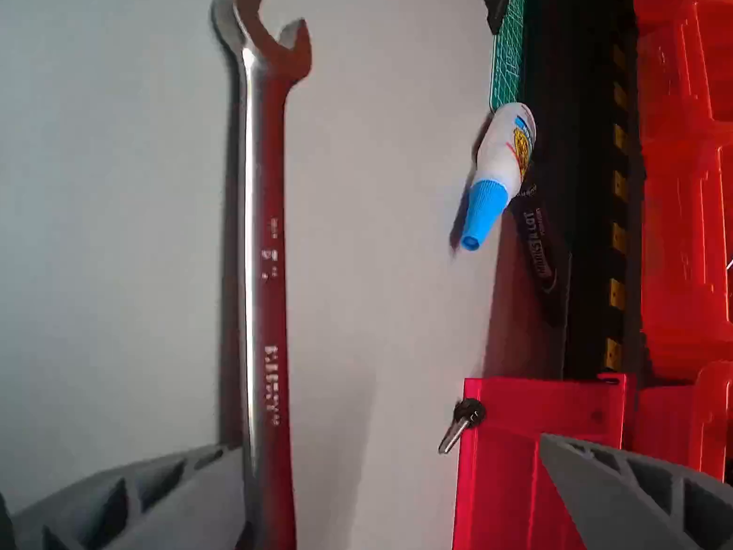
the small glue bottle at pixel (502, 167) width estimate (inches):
1.0
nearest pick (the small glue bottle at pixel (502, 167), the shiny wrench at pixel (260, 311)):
shiny wrench
